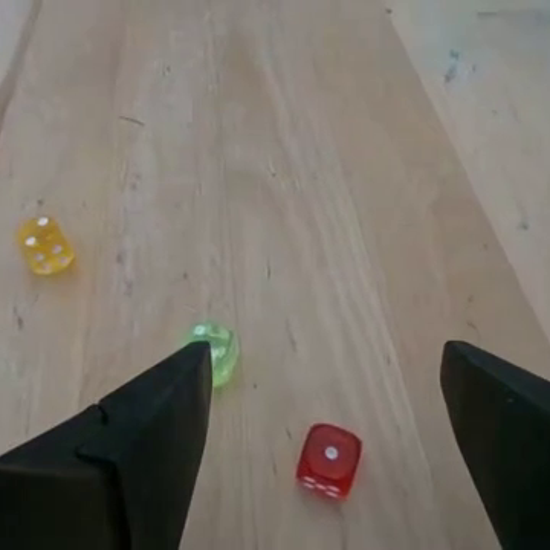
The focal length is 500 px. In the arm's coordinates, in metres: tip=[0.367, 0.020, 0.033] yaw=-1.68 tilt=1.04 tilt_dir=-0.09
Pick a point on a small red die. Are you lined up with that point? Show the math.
Small red die: pixel (330, 460)
Spot straight below the gripper: (319, 420)
Error right in the image ≈ 0.002 m
Error up in the image ≈ -0.014 m
Image right, in the arm's axes = (cos(yaw), sin(yaw)) = (cos(-1.68), sin(-1.68)) = (-0.109, -0.994)
Image up, in the arm's axes = (-sin(yaw), cos(yaw)) = (0.994, -0.109)
Move = error right × image right + error up × image up = 0.002 × (-0.109, -0.994) + (-0.014) × (0.994, -0.109) = (-0.014, 0.000) m
Target = tip + move = (0.367, 0.020) + (-0.014, 0.000) = (0.353, 0.020) m
Distance to move = √((-0.014)² + 0.000²) = 0.014 m
Lined up (within 0.02 m)? 0.014 < 0.02, so yes
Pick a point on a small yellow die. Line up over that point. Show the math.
Small yellow die: pixel (45, 243)
Spot straight below the gripper: (319, 420)
Error right in the image ≈ -0.085 m
Error up in the image ≈ 0.051 m
Image right, in the arm's axes = (cos(yaw), sin(yaw)) = (cos(-1.68), sin(-1.68)) = (-0.109, -0.994)
Image up, in the arm's axes = (-sin(yaw), cos(yaw)) = (0.994, -0.109)
Move = error right × image right + error up × image up = -0.085 × (-0.109, -0.994) + 0.051 × (0.994, -0.109) = (0.060, 0.079) m
Target = tip + move = (0.367, 0.020) + (0.060, 0.079) = (0.427, 0.099) m
Distance to move = √(0.060² + 0.079²) = 0.099 m
Lined up before the move (within 0.02 m)? 0.099 ≥ 0.02, so no
